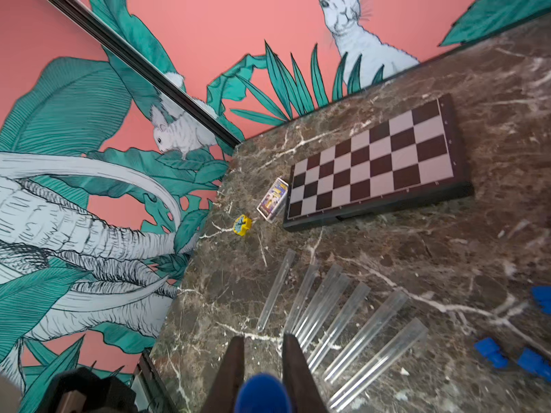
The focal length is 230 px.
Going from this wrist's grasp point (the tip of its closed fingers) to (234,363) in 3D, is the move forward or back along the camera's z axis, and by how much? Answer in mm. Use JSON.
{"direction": "back", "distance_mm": 21}

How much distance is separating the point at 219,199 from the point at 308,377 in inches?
28.94

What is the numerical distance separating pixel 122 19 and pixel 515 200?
0.862 m

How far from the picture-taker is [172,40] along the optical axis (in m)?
0.602

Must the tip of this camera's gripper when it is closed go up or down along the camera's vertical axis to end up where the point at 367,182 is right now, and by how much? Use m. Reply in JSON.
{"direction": "up", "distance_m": 0.087}

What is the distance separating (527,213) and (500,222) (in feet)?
0.069

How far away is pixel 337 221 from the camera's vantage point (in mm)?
398

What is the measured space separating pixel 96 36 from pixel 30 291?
0.645 meters

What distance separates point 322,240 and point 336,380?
192mm

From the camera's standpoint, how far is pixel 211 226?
2.389 ft

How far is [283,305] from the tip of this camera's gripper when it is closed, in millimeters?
335

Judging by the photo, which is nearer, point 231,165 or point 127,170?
point 127,170

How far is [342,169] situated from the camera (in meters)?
0.414

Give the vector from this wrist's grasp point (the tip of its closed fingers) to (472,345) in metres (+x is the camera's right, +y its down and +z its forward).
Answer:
(0.199, 0.075, 0.144)

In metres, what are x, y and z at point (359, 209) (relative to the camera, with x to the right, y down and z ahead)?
(0.124, 0.004, 0.357)

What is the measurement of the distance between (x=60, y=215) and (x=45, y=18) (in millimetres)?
462

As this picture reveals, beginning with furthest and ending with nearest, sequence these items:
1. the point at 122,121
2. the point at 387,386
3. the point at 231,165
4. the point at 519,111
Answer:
1. the point at 231,165
2. the point at 122,121
3. the point at 519,111
4. the point at 387,386

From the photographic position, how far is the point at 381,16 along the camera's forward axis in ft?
1.393

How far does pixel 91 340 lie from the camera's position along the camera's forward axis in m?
0.588

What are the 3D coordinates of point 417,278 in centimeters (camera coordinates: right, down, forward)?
(17.3, 8.3, 29.4)

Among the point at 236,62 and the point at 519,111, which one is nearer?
the point at 519,111

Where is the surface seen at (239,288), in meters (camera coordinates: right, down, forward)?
(-0.082, 0.171, 0.509)

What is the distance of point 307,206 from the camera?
43.2 cm

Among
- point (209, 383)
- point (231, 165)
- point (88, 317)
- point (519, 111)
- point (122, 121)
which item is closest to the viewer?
point (519, 111)

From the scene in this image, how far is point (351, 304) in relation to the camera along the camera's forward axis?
32.6 centimetres

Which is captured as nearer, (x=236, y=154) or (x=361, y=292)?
(x=361, y=292)

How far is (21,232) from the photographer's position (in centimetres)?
50.5
